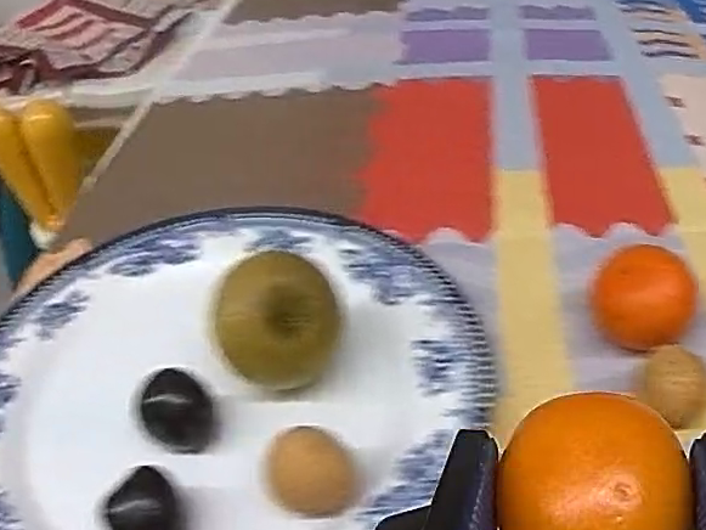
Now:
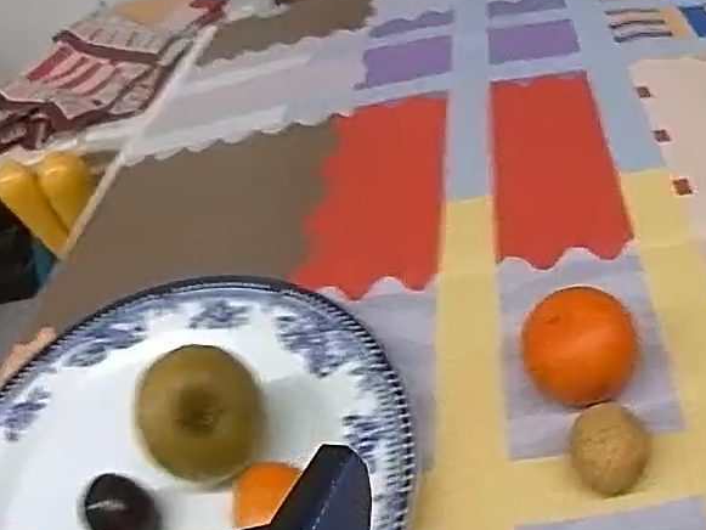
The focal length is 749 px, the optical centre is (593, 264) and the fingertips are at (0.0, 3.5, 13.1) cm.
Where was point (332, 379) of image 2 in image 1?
[401, 308]
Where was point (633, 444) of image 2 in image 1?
[698, 385]
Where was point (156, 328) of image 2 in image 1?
[210, 248]
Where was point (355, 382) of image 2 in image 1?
[426, 311]
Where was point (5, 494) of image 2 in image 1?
[33, 389]
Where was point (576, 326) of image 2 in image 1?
[646, 278]
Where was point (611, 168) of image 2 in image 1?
[650, 161]
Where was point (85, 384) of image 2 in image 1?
[132, 292]
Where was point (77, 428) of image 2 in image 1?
[121, 331]
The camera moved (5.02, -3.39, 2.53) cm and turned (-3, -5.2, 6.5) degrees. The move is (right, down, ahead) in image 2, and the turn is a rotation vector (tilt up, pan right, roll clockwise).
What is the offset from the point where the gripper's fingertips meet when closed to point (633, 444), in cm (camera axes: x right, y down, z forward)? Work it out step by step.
Match in image 1: (698, 385)
Lens distortion: small
Corrected for the turn = (698, 385) rotated by (3, 5.2, -6.5) degrees = (778, 330)
Disparity in x = 778 - 633 = 145 px
Pixels from centre = 778 - 593 = 185 px
Depth = (focal length * move right - pixels from centre * move ahead) / disparity = (749 * 5.02 - 185 * 2.53) / 145 = (3759.98 - 468.05) / 145 = 3291.93 / 145 = 22.7 cm
Right of the camera = (x - centre x) * depth / focal length = (633 - 593) * 22.7 / 749 = 1.2 cm
Down from the camera = (y - centre y) * depth / focal length = (444 - 264) * 22.7 / 749 = 5.5 cm
Offset = (right, down, depth) - fingertips = (1.2, 5.5, 22.7) - (0.0, 3.5, 13.1) = (1.2, 2.0, 9.6) cm
Would closing now pinch that exact spot? no
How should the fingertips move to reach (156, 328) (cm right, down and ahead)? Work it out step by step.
Match in image 1: (210, 248)
Lens distortion: too large to triangulate
Depth ~ 29.3 cm
Right of the camera ~ -19.6 cm
Down from the camera ~ 2.9 cm
Offset = (right, down, depth) - fingertips = (-19.6, 2.9, 29.3) - (0.0, 3.5, 13.1) = (-19.6, -0.6, 16.2) cm
Would closing now pinch that exact spot? no
